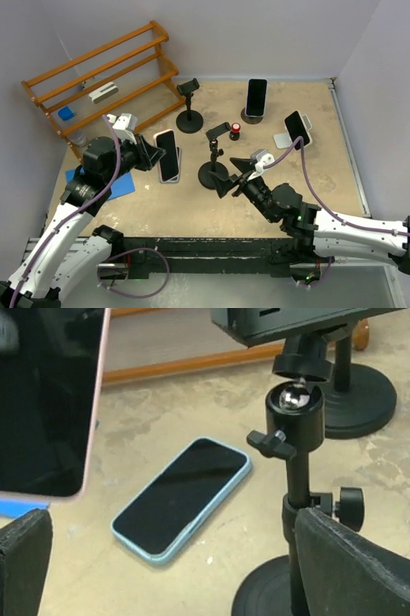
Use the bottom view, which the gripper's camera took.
nearer the camera, the surface at (191, 436) or the phone stand seen at (300, 408): the phone stand seen at (300, 408)
Euclidean distance the phone stand seen at (300, 408) to the surface at (75, 597): 30.4 centimeters
the surface at (32, 536) depth from viewpoint: 12.7 centimeters
